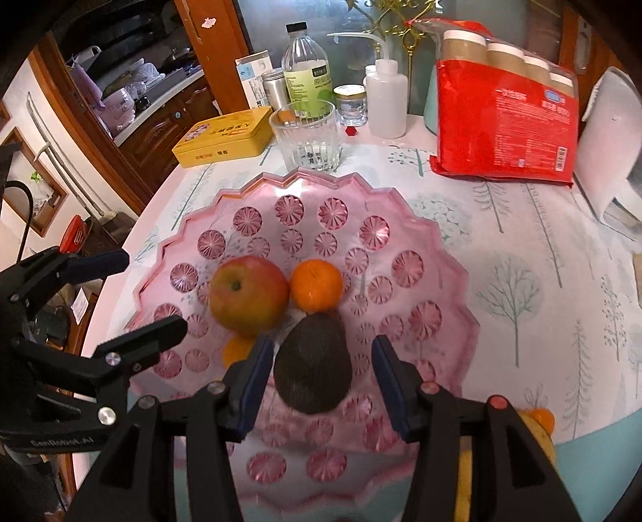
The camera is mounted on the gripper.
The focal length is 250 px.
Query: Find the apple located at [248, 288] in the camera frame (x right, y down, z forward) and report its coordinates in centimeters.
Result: [-5.5, 1.0, 17.9]
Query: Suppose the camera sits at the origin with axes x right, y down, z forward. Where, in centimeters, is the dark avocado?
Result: [-0.6, 5.8, 14.9]
